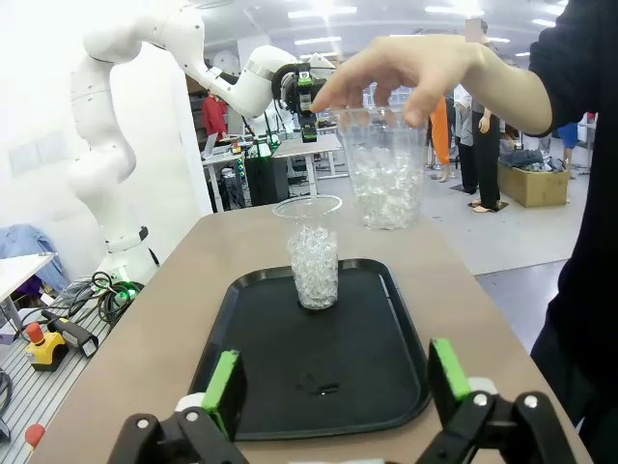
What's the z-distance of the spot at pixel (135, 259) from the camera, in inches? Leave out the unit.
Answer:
33.3
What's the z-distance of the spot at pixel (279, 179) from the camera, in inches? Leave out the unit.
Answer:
121.0
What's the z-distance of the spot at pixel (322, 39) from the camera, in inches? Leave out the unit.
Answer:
198.4
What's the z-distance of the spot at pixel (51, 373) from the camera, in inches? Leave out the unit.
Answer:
22.9
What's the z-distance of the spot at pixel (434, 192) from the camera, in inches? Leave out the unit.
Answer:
148.6
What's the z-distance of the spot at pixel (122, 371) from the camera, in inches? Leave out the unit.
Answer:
16.0
